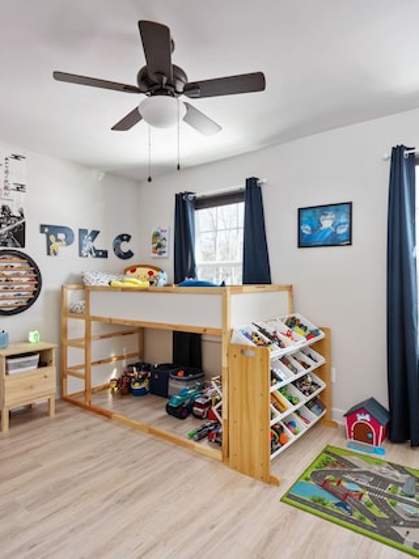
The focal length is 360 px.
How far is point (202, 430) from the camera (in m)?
2.865
